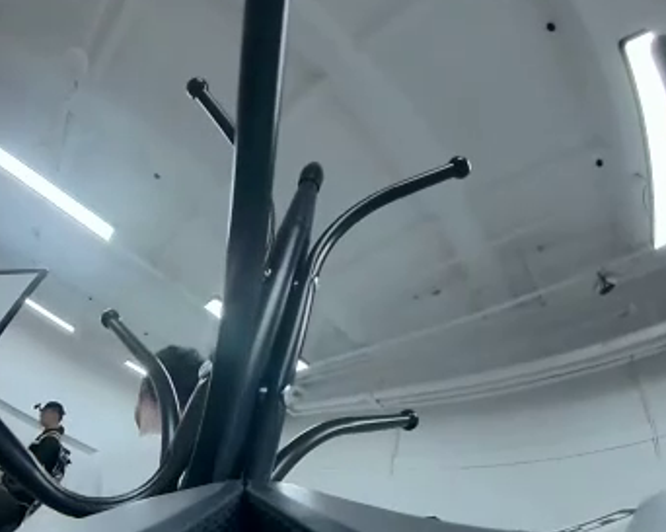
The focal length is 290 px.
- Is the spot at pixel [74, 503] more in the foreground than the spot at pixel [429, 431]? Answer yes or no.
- Yes.
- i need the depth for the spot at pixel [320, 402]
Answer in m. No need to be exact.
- About 3.2 m.
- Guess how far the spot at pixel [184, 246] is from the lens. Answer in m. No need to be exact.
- About 2.9 m.
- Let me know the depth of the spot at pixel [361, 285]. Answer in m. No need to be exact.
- About 3.2 m.
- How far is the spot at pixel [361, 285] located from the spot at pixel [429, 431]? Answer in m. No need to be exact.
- About 1.7 m.
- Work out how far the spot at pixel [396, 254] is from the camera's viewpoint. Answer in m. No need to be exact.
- About 3.0 m.
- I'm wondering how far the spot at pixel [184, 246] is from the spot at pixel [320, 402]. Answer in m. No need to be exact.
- About 2.4 m.
